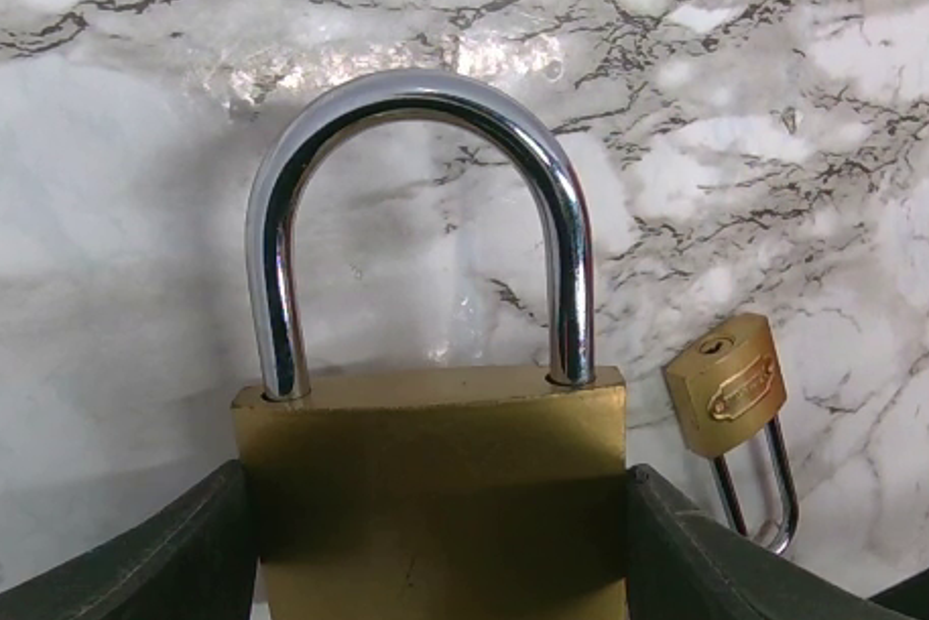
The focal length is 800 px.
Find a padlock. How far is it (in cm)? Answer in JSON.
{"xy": [442, 505], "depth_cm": 13.4}
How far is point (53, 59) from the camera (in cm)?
12.2
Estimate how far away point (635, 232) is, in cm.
18.5
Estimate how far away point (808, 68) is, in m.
0.20
